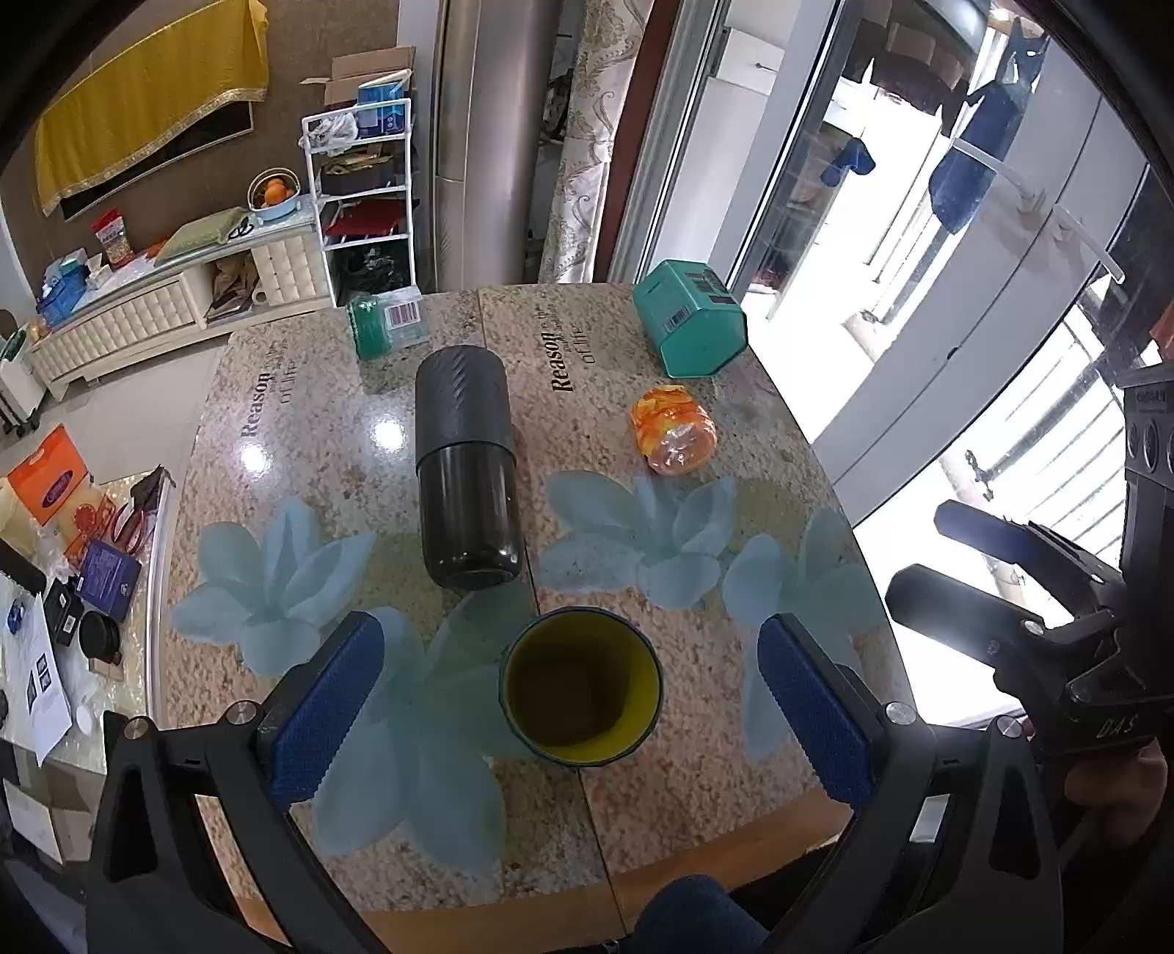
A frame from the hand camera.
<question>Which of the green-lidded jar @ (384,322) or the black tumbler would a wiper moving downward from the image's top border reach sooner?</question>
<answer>the green-lidded jar</answer>
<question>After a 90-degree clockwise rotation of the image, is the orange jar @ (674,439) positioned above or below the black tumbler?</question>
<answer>below</answer>
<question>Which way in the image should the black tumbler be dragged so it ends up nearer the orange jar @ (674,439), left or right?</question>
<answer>right</answer>
